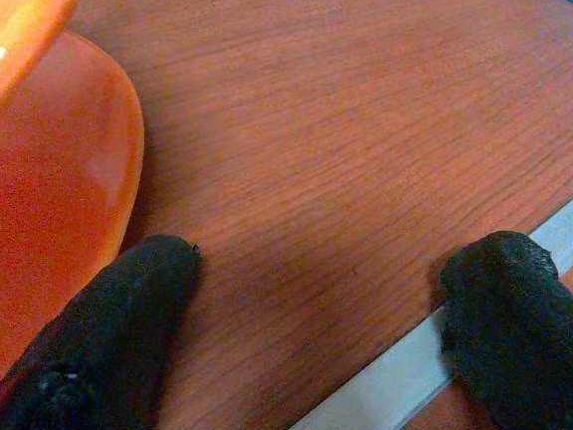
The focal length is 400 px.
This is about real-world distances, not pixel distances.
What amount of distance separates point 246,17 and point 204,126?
0.08 m

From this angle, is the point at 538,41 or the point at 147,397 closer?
the point at 147,397

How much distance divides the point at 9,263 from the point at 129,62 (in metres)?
0.10

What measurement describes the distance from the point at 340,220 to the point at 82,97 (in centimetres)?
8.8

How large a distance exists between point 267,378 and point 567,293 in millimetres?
63

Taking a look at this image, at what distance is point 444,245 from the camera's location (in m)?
0.12

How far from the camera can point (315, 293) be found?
0.11 meters

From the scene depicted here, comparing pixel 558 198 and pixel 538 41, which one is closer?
pixel 558 198

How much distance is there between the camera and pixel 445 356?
0.10 meters

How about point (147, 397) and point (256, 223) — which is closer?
point (147, 397)

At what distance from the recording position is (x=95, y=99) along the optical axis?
0.12m

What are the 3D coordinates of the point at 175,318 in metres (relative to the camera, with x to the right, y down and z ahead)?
(-0.023, 0.022, 0.085)

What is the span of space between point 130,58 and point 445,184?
0.13 meters

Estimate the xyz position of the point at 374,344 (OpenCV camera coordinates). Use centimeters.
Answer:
(2.2, 3.2, 9.9)

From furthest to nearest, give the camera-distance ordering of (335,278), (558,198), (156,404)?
(558,198) > (335,278) > (156,404)

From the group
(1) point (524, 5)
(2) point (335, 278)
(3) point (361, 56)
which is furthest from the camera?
(1) point (524, 5)

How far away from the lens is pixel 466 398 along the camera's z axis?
92mm

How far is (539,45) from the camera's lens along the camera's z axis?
7.69 inches

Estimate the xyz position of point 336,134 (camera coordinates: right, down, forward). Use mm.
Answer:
(18, -28, 142)

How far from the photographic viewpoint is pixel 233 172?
12.9cm

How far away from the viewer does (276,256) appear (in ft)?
0.36

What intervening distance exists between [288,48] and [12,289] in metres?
0.14

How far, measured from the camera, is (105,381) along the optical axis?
60mm
